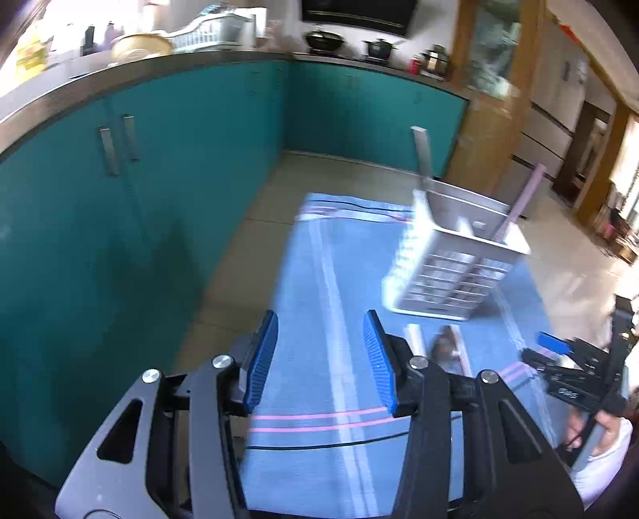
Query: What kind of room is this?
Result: A kitchen
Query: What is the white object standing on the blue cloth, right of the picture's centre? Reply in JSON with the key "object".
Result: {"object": "slotted plastic utensil caddy"}
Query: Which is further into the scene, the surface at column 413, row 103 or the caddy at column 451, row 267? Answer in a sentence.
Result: The surface at column 413, row 103 is deeper.
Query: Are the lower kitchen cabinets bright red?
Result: No, the lower kitchen cabinets are teal.
